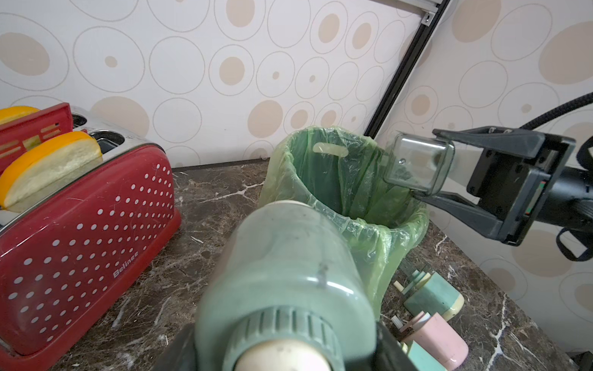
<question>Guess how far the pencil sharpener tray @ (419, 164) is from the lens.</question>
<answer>0.264 m</answer>
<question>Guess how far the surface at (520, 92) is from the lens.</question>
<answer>0.621 m</answer>
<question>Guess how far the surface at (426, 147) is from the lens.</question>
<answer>0.258 m</answer>
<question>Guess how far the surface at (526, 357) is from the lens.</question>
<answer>0.518 m</answer>
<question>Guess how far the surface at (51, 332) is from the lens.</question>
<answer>0.267 m</answer>
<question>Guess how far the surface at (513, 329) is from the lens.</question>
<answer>0.558 m</answer>
